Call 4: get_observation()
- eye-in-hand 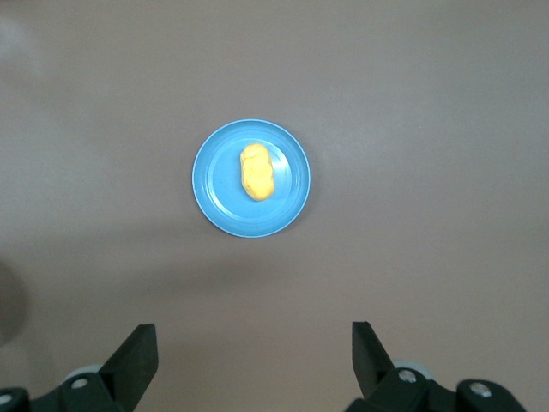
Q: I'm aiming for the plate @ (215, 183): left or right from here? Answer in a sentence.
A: Relative to the gripper, the plate @ (215, 183) is on the left.
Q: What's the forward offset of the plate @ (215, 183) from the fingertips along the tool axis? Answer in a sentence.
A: Counting only the direction the gripper points, the plate @ (215, 183) is ahead of the jaw tips by 414 mm.
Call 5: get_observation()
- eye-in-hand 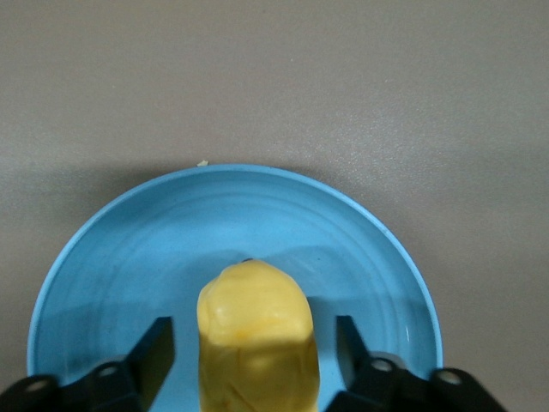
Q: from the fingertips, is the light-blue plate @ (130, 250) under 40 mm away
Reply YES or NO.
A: NO
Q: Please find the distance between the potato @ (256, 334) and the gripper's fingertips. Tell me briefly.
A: Straight-line range from the fingertips to the potato @ (256, 334): 45 mm.
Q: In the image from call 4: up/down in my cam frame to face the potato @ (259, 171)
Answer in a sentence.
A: As shown by the wrist cam, the gripper reaches the potato @ (259, 171) in aim by moving up.
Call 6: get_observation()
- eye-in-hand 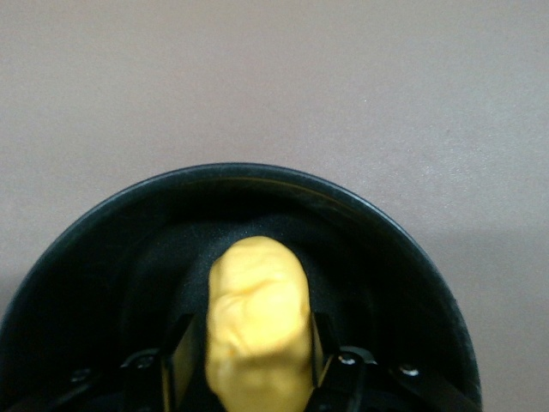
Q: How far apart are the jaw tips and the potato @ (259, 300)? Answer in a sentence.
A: The gap from the gripper tips to the potato @ (259, 300) is around 34 mm.
